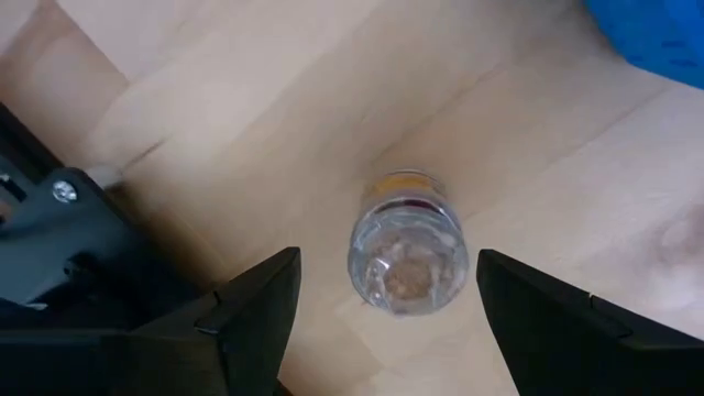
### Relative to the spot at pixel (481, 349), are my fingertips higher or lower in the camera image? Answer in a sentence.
The fingertips are higher in the camera image.

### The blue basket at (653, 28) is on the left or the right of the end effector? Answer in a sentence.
To grasp the blue basket at (653, 28), the jaws have to slide right.

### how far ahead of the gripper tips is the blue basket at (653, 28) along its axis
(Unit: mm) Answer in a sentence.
The forward distance from the fingertips along the tool axis to the blue basket at (653, 28) is 6 mm.

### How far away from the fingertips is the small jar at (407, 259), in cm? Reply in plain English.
Straight-line range from the fingertips to the small jar at (407, 259): 0.7 cm.

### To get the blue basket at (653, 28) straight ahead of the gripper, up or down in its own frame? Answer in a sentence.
To aim directly at the blue basket at (653, 28), the end effector must shift, in its own frame, up.

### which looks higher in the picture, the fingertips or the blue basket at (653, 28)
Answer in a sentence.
In the picture, the blue basket at (653, 28) appears higher than the fingertips.

